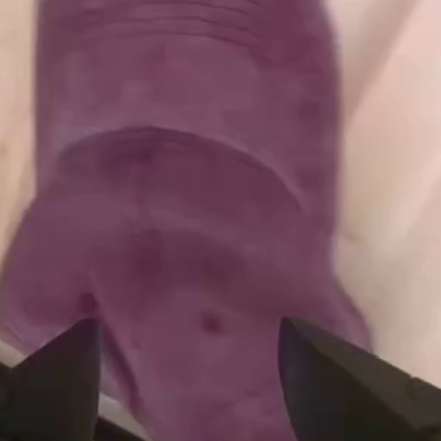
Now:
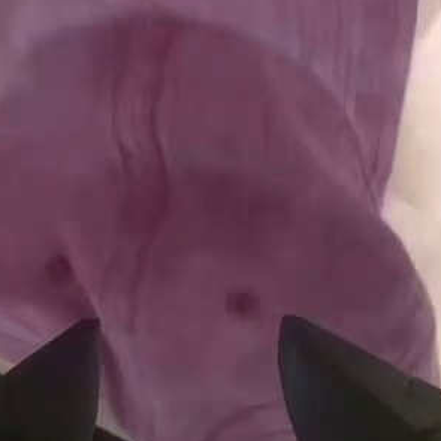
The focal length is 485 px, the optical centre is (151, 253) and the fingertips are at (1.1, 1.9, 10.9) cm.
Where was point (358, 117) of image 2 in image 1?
[299, 188]
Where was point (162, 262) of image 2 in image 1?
[158, 296]
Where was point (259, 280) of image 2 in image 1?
[228, 308]
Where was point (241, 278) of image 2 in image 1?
[214, 307]
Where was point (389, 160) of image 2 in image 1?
[330, 214]
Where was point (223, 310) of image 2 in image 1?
[202, 329]
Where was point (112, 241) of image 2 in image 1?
[123, 282]
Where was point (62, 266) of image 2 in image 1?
[90, 301]
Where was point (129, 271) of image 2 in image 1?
[135, 303]
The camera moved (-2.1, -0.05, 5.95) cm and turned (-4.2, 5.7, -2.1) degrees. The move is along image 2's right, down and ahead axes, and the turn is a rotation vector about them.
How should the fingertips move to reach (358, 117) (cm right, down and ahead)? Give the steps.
In image 1: (299, 188)
Lens distortion: small
Without the rotation = (299, 188) rotated by (4.2, -5.7, 2.1) degrees = (252, 158)
Disparity in x = 252 - 358 = -106 px
Pixels from centre = 252 - 151 = 101 px
Depth = (focal length * move right - pixels from centre * move ahead) / disparity = (485 * (-2.1) - 101 * 5.95) / (-106) = (-1018.5 - 600.95) / (-106) = -1619.45 / (-106) = 15.3 cm
Right of the camera = (x - centre x) * depth / focal length = (358 - 151) * 15.3 / 485 = 6.5 cm
Down from the camera = (y - centre y) * depth / focal length = (117 - 253) * 15.3 / 485 = -4.3 cm
From the fingertips = (right, down, depth) - fingertips = (6.5, -4.3, 15.3) - (1.1, 1.9, 10.9) = (5.4, -6.2, 4.4) cm
Between the fingers? no
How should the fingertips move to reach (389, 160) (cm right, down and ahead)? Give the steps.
In image 1: (330, 214)
Lens distortion: small
Without the rotation = (330, 214) rotated by (4.2, -5.7, 2.1) degrees = (280, 185)
Disparity in x = 280 - 389 = -109 px
Pixels from centre = 280 - 151 = 129 px
Depth = (focal length * move right - pixels from centre * move ahead) / disparity = (485 * (-2.1) - 129 * 5.95) / (-109) = (-1018.5 - 767.55) / (-109) = -1786.05 / (-109) = 16.4 cm
Right of the camera = (x - centre x) * depth / focal length = (389 - 151) * 16.4 / 485 = 8.0 cm
Down from the camera = (y - centre y) * depth / focal length = (160 - 253) * 16.4 / 485 = -3.1 cm
From the fingertips = (right, down, depth) - fingertips = (8.0, -3.1, 16.4) - (1.1, 1.9, 10.9) = (6.9, -5.0, 5.5) cm
Between the fingers? no
